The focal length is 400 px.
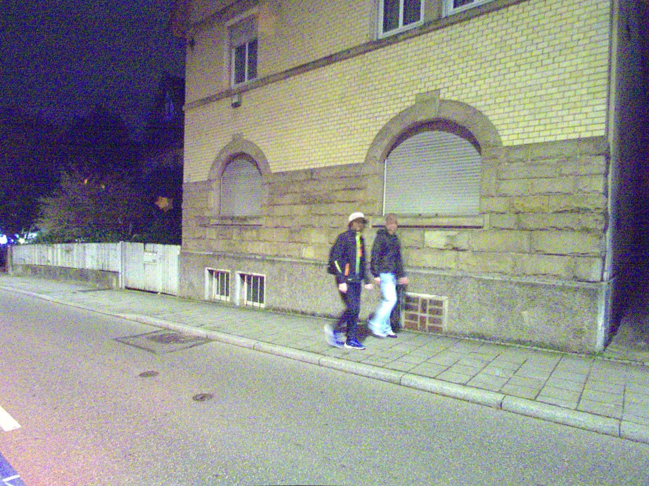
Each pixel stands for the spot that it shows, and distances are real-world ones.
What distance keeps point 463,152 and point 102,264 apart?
1249 centimetres

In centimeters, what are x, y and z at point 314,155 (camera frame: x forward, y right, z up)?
(794, -21, 167)

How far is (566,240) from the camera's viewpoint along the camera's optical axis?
5396 millimetres

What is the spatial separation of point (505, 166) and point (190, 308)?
6.91m

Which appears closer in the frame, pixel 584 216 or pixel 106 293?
pixel 584 216

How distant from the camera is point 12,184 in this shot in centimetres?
2570

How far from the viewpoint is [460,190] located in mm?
6412

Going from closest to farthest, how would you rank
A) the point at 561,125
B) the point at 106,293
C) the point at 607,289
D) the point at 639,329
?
the point at 607,289 → the point at 561,125 → the point at 639,329 → the point at 106,293

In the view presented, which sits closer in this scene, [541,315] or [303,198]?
[541,315]

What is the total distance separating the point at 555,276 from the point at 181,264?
8596 millimetres

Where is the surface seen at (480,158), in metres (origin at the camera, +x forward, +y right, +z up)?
(6.26, 2.34, 1.24)

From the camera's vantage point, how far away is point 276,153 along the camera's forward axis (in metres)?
8.58

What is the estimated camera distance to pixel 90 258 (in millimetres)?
14239

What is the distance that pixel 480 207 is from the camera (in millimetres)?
6239

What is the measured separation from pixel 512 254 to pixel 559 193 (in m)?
0.95

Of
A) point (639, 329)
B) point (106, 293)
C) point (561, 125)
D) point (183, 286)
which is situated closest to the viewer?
point (561, 125)

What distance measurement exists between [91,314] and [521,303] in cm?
850

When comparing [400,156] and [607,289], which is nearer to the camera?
[607,289]

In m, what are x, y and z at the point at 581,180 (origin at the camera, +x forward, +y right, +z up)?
(5.30, 3.21, 0.76)

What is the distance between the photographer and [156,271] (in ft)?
38.0

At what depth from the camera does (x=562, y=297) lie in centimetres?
537

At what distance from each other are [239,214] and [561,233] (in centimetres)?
661

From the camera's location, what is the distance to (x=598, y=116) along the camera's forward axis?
520 centimetres
